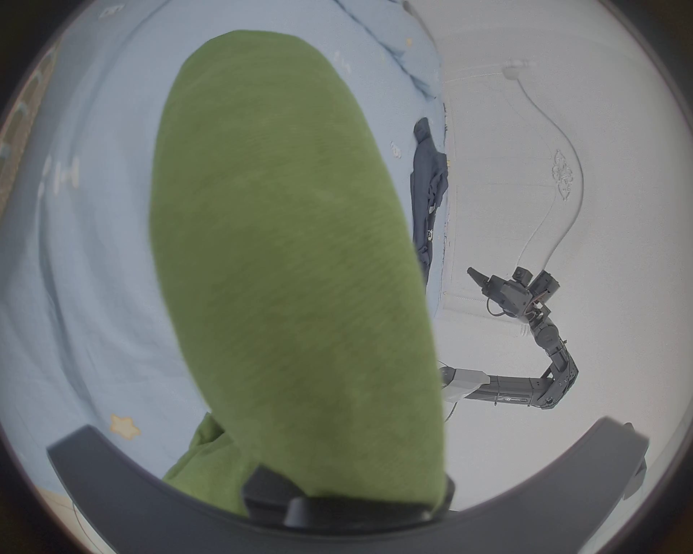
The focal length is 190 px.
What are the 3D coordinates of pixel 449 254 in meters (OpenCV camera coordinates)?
(0.503, -0.110, 0.835)

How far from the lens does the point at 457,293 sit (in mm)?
826

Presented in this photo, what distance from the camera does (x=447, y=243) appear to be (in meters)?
0.837

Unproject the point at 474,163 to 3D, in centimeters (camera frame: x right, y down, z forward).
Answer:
(61.0, -54.3, 69.8)

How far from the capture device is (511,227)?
0.628m

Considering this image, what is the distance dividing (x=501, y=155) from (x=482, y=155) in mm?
88

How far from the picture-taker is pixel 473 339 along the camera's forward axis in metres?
0.782

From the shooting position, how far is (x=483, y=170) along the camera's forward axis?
67.6 cm

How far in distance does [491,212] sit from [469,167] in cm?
24.6

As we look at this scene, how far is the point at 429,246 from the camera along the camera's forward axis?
0.566 m

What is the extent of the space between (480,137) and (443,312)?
0.900 meters

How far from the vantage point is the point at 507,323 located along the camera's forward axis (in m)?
0.672

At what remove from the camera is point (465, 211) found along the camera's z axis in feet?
2.502

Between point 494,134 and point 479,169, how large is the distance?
20.7cm

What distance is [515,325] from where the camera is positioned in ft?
2.114

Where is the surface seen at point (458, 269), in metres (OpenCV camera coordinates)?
(0.536, -0.039, 0.812)
